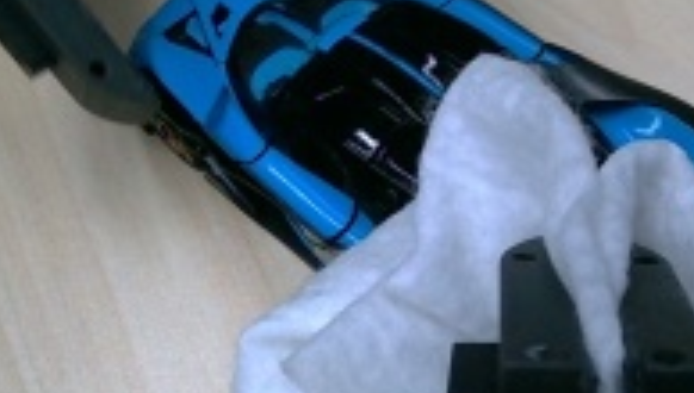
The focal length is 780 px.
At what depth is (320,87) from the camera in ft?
0.535

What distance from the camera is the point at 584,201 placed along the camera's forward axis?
0.286ft

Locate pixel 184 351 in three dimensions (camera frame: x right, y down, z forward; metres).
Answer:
(-0.031, 0.031, 0.163)

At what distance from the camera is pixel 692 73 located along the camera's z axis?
0.172 meters

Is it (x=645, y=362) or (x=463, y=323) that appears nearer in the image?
(x=645, y=362)

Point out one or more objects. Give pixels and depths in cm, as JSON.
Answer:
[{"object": "white wipe", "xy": [459, 259], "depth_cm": 9.4}]

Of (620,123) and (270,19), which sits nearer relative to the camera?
(620,123)

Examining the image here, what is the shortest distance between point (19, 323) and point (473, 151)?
119 mm

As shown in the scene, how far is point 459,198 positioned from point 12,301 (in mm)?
120

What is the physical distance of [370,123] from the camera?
0.156 meters

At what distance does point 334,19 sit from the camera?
6.77 inches

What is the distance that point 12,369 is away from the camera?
0.170 meters

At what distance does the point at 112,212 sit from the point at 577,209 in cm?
12.6

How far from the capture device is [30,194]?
0.638 ft

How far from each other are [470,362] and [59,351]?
0.114m

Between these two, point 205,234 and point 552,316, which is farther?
point 205,234

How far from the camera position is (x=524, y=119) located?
96mm

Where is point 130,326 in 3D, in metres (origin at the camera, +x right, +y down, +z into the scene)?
(-0.043, 0.027, 0.169)
